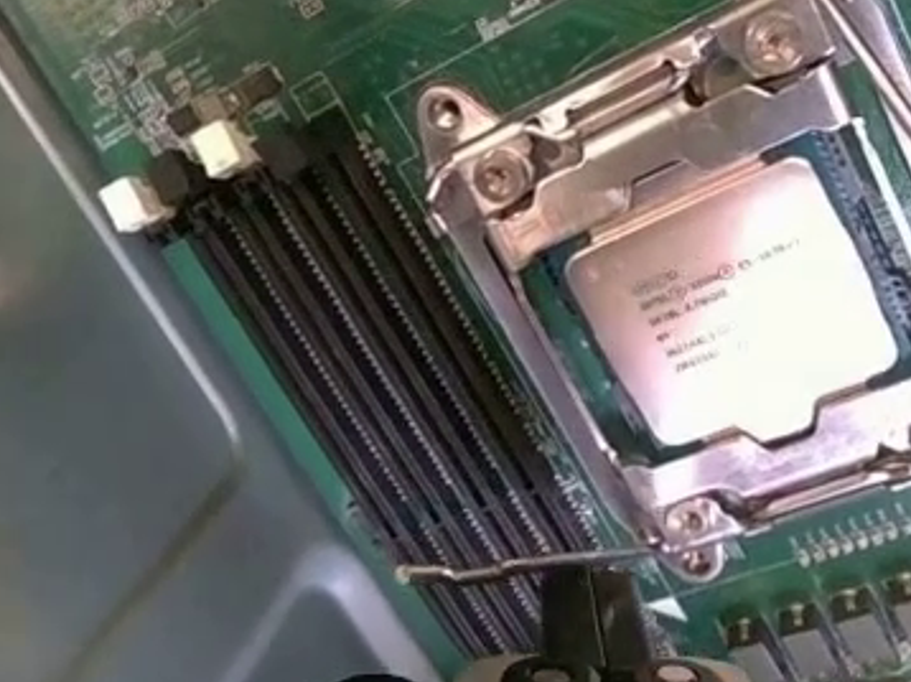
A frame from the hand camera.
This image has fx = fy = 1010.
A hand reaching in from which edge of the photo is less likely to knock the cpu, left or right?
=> Left.
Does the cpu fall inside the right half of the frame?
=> Yes.
